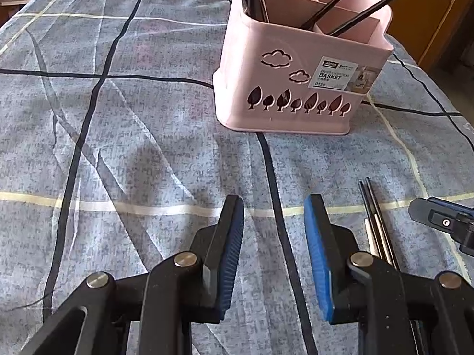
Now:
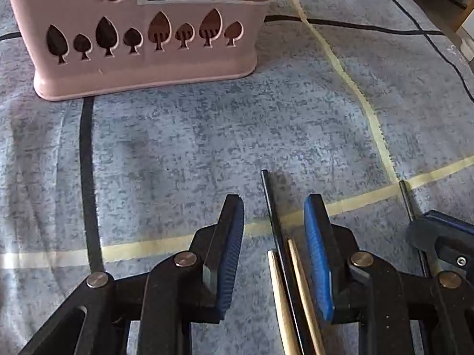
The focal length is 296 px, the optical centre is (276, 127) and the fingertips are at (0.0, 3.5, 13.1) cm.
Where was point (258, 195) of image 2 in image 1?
[358, 193]
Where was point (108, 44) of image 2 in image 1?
[282, 104]
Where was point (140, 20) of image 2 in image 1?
[304, 95]
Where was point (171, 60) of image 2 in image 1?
[310, 119]
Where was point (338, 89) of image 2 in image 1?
[395, 146]
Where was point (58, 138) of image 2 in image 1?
[248, 150]
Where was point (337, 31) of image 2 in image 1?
[391, 112]
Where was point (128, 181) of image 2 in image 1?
[296, 177]
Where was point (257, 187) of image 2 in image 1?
[357, 190]
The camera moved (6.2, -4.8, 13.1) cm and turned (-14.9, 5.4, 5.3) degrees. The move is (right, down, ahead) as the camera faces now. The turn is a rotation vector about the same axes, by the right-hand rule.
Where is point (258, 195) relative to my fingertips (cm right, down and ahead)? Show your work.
Same point in image 1: (358, 193)
Lens distortion: small
With the camera's turn undone = (358, 193) rotated by (14.9, -5.4, -5.3) degrees = (329, 108)
Shift in y = 108 - 195 = -87 px
Pixels from centre = 108 - 127 = -19 px
Depth = (focal length * move down - pixels from centre * move ahead) / shift = (296 * (-4.8) - (-19) * 13.1) / (-87) = (-1420.8 - (-248.9)) / (-87) = -1171.9 / (-87) = 13.5 cm
Right of the camera = (x - centre x) * depth / focal length = (258 - 276) * 13.5 / 296 = -0.8 cm
Down from the camera = (y - centre y) * depth / focal length = (195 - 127) * 13.5 / 296 = 3.1 cm
From the fingertips = (right, down, depth) - fingertips = (-0.8, 3.1, 13.5) - (0.0, 3.5, 13.1) = (-0.8, -0.4, 0.4) cm
Between the fingers? yes
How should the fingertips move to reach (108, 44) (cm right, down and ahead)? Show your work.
Same point in image 1: (282, 104)
Lens distortion: too large to triangulate
Estimated depth: about 13.0 cm
Right of the camera: about -8.6 cm
Down from the camera: about -4.3 cm
From the fingertips = (right, down, depth) - fingertips = (-8.6, -4.3, 13.0) - (0.0, 3.5, 13.1) = (-8.6, -7.8, -0.1) cm
Between the fingers? no
